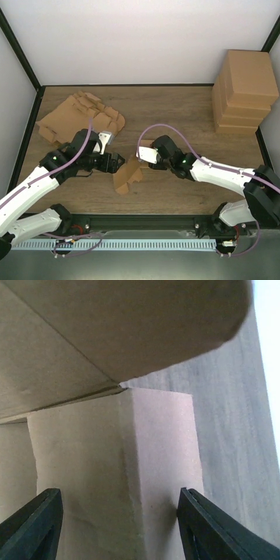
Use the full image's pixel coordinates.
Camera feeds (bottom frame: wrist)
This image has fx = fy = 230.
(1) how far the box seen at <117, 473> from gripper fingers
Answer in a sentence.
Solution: It measures 1in.
